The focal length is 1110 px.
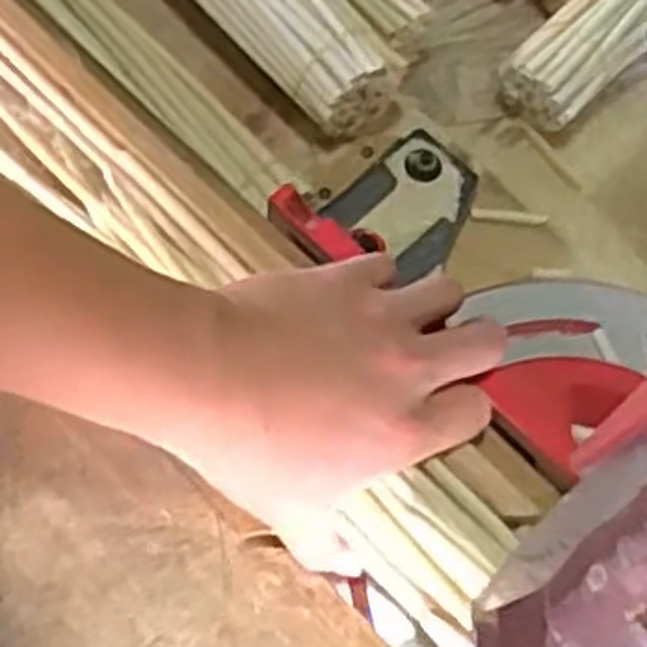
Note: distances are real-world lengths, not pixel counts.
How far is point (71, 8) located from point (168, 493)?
317 millimetres

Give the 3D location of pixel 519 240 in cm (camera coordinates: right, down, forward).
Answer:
(11.6, -5.0, 66.1)

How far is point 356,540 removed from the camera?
466 millimetres

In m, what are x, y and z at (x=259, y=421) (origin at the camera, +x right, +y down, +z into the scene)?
(-0.023, 0.035, 0.413)

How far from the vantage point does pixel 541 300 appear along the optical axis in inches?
22.21

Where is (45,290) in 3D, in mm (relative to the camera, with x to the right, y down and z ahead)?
(-87, -10, 348)

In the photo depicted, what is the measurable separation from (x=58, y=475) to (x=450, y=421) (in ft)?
0.581

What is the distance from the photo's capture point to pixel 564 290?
22.20 inches

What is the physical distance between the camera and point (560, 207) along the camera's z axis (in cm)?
69.4

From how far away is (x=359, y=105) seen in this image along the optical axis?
2.031 ft

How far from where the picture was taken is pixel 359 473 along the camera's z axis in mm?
439

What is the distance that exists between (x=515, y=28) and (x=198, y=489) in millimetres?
399

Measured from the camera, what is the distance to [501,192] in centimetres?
67.8

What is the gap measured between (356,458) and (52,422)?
5.99 inches

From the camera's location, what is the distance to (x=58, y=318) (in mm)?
354

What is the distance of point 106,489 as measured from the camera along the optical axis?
501 mm
